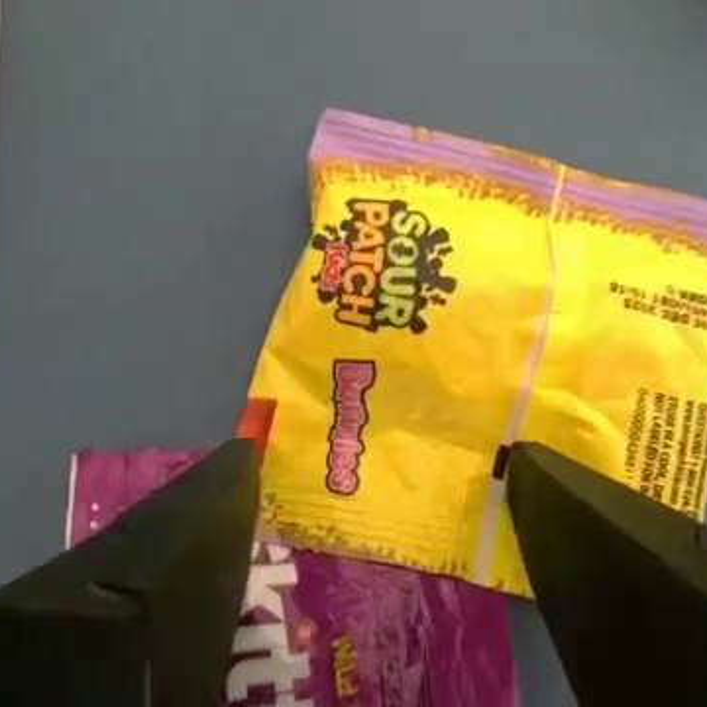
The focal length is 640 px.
Question: If a flashlight at the magenta packet at x=348, y=629 were aimed straight at the yellow packet at x=501, y=344, which way across the photo would its beam point, left or right?
Answer: right

Question: Is the list [the magenta packet at x=348, y=629, the yellow packet at x=501, y=344] already sorted by image x from largest to smallest, with x growing rightward?
Answer: no

Question: If fog creeps into the image from the bottom edge, which of the yellow packet at x=501, y=344 or the magenta packet at x=348, y=629 is swallowed first?
Answer: the magenta packet

